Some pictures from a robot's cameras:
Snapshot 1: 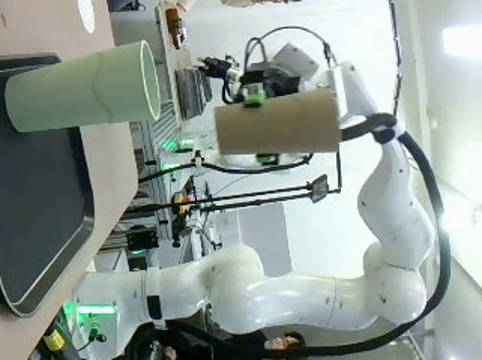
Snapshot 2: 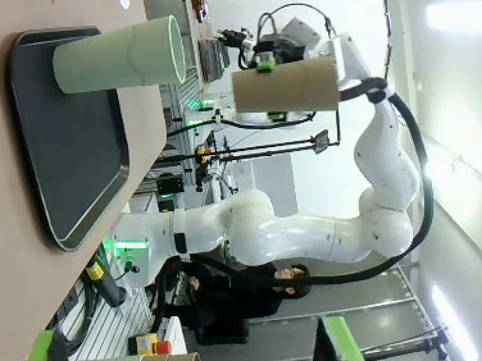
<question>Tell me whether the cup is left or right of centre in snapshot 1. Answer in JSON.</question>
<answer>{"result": "left"}</answer>
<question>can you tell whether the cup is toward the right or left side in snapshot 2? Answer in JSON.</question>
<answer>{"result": "left"}</answer>
